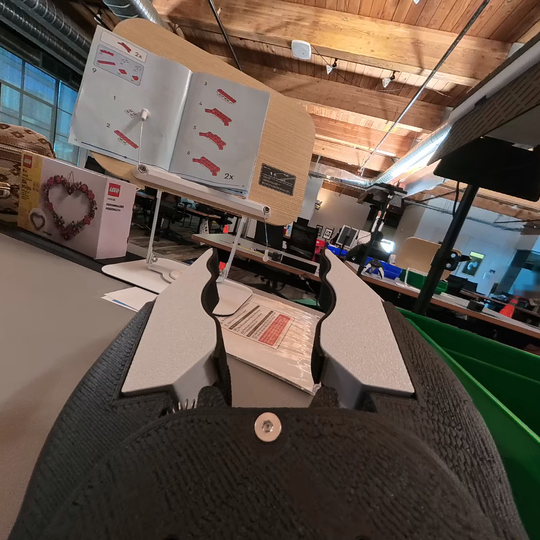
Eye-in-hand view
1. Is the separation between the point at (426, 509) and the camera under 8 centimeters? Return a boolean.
True
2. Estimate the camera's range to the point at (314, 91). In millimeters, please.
3932 millimeters.
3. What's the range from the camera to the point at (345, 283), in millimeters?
101 millimeters.
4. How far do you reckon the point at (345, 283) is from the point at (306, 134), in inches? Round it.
17 inches.
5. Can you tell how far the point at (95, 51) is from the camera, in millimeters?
308 millimeters.
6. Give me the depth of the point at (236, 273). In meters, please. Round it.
3.00 meters.
